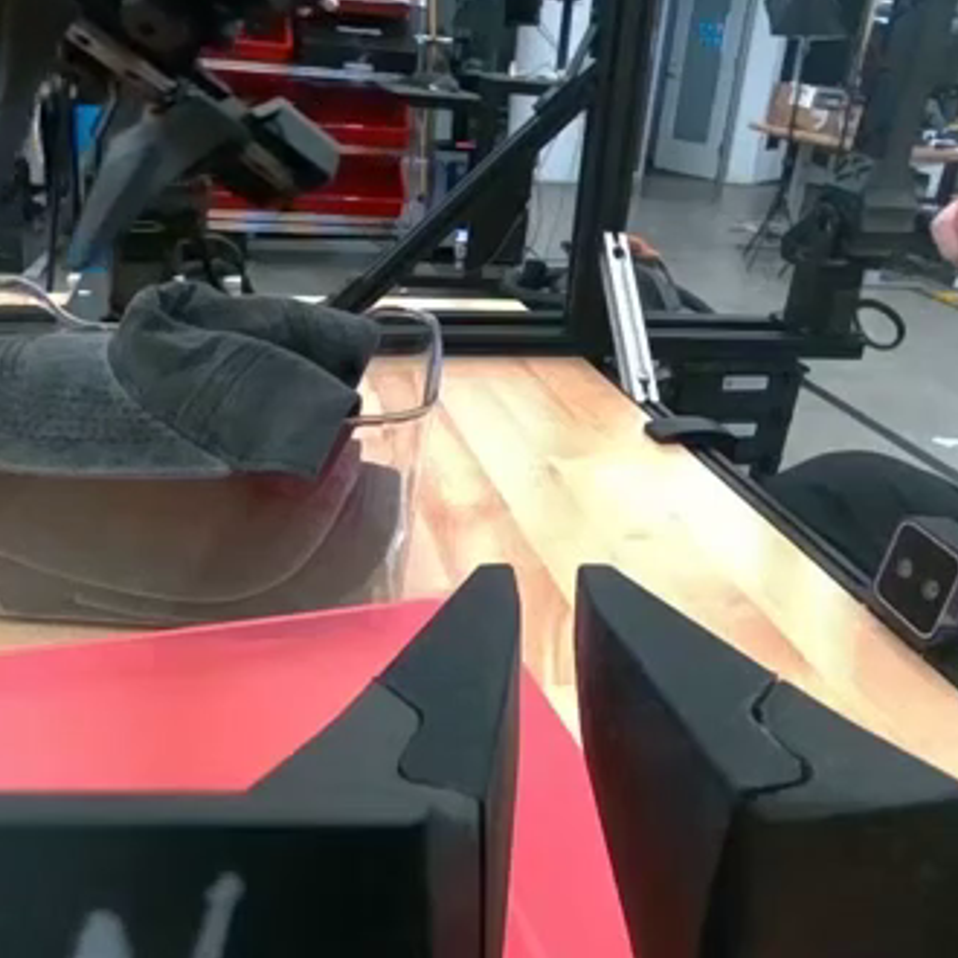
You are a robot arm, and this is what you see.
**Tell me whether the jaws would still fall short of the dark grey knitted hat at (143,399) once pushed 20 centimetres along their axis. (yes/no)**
yes

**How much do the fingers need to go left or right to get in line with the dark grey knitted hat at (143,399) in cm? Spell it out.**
left by fourteen centimetres

